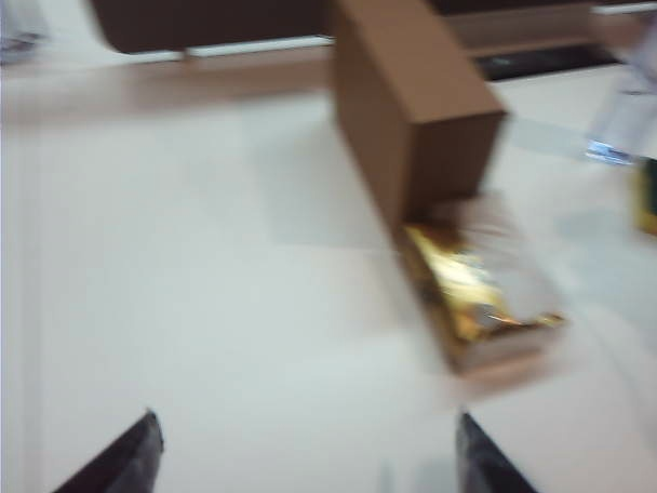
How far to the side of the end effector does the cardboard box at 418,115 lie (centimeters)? right 5.8 centimeters
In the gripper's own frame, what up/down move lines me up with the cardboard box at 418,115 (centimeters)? down 3.0 centimeters
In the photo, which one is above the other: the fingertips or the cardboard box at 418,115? the cardboard box at 418,115
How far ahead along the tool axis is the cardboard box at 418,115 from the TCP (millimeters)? 336 millimeters
